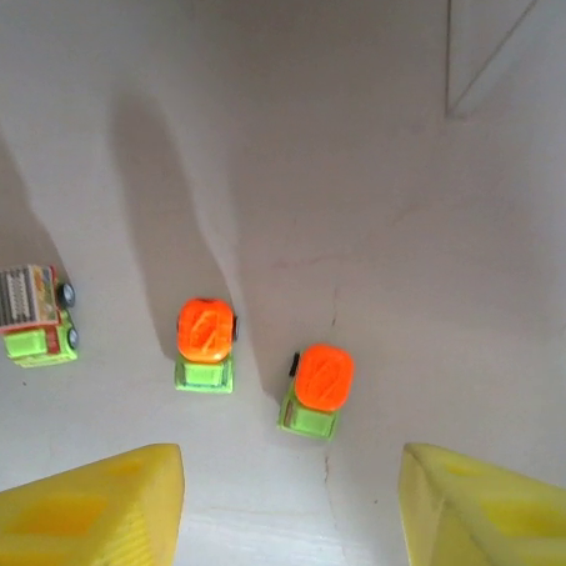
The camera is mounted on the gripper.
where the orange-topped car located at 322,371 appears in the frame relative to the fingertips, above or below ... above
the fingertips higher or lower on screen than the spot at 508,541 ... higher
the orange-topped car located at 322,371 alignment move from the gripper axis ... 0.014 m to the right, 0.061 m down
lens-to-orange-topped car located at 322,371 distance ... 0.225 m
